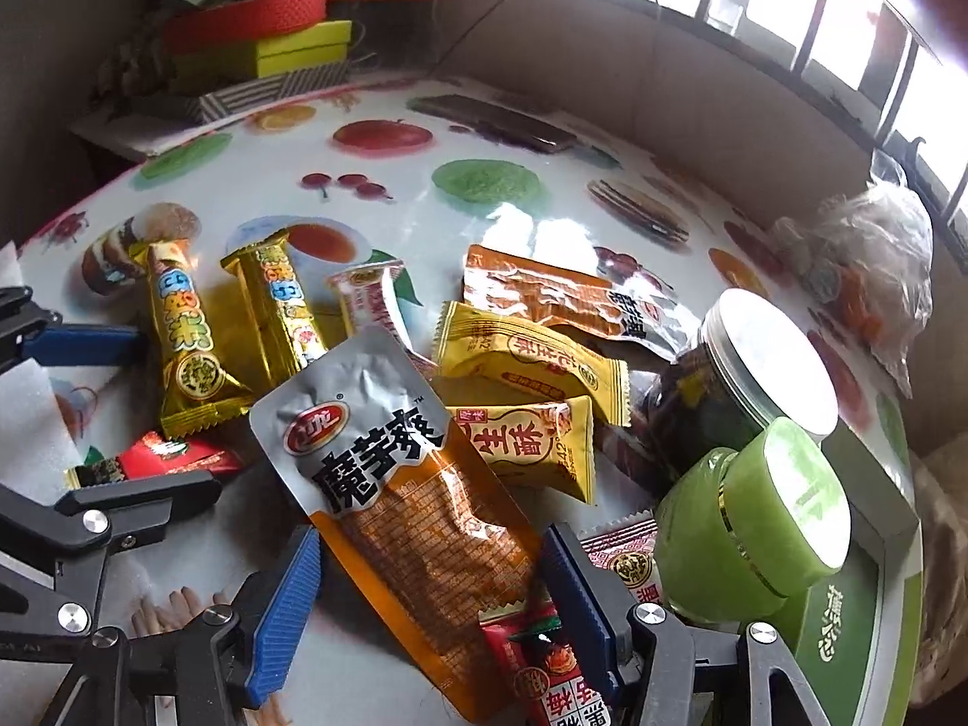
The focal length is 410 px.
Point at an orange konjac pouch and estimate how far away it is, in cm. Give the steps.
Position in the image: (403, 499)
Edge pixels: (350, 576), (493, 473)
Size in the image = √((493 − 350)² + (576 − 473)²) = 176 px
Real size ≈ 5.2 cm
Depth = focal length × real size ÷ size in the image = 410 × 5.2 ÷ 176 = 12.1 cm
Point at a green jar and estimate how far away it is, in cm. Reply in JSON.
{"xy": [753, 526], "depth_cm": 8.0}
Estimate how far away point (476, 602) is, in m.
0.108
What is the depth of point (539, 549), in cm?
11.4
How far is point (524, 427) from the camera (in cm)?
12.6
